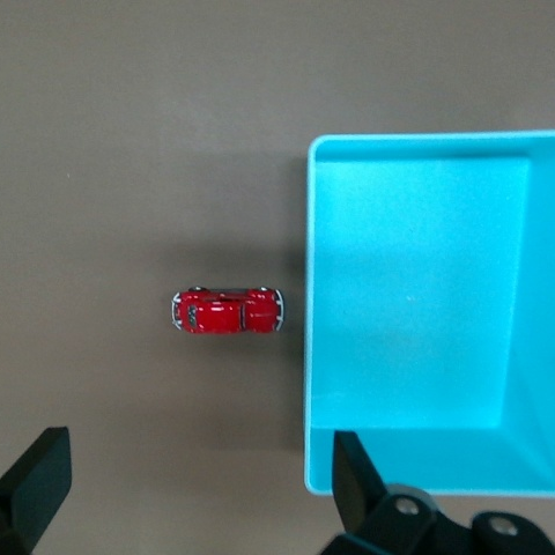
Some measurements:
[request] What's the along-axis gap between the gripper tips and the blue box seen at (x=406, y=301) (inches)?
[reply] 12.1 in
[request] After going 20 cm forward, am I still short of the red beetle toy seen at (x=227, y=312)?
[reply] yes
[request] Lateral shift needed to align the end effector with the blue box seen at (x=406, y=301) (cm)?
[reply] 19.4 cm right
